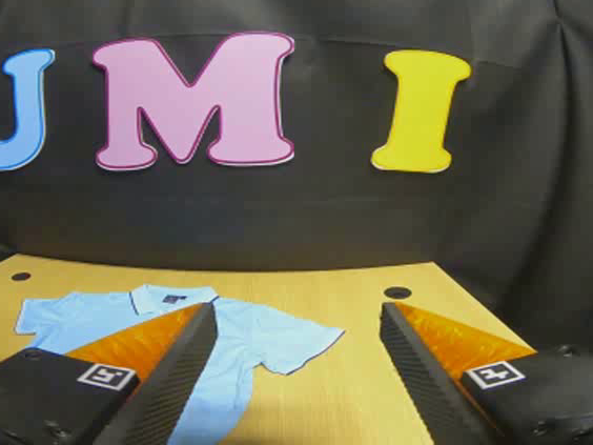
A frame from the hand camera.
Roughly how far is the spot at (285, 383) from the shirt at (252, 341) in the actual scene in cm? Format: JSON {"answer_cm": 11.8}
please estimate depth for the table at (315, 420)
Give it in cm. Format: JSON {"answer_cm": 32.0}
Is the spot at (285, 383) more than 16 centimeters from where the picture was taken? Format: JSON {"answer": true}
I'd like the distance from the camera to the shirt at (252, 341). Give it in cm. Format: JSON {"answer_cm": 49.5}
